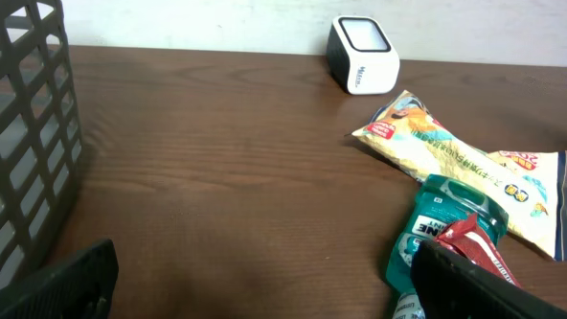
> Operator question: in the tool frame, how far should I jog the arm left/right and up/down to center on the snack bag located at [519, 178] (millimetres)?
Shift 248 mm to the right and 85 mm down.
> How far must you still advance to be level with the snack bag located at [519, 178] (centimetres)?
18.3 cm from the fingertips.
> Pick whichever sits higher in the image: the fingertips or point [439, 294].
The fingertips are higher in the image.
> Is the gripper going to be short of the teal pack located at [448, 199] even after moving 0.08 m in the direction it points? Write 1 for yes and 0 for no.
1
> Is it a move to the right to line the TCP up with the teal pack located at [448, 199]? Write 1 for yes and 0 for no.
1
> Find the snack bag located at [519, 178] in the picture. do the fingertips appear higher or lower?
The fingertips are lower in the picture.
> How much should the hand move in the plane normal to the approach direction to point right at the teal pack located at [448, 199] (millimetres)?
The in-plane displacement from the gripper axis to the teal pack located at [448, 199] amounts to 168 mm to the right and 93 mm down.
